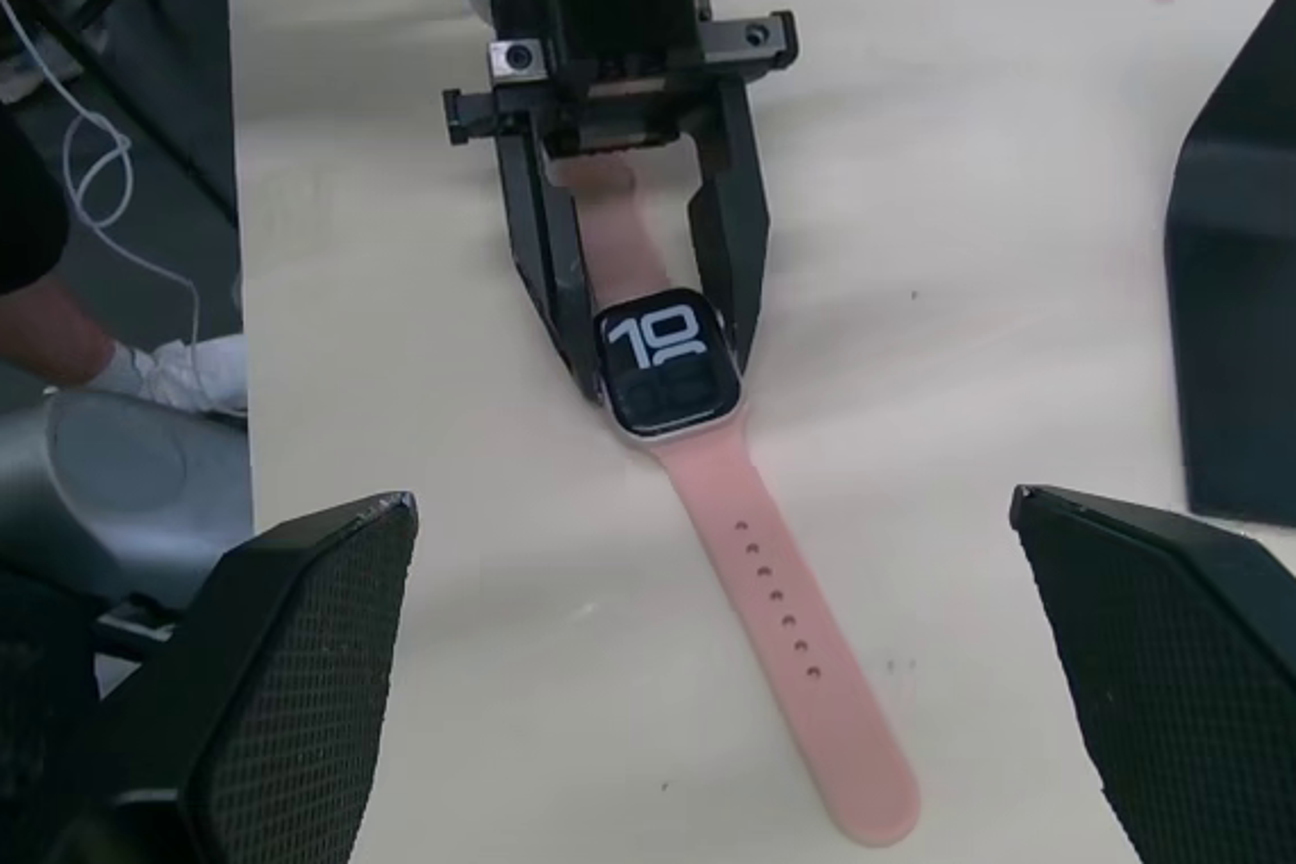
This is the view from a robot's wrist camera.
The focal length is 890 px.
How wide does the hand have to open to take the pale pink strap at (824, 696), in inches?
0.8 in.
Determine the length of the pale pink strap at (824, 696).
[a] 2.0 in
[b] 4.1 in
b
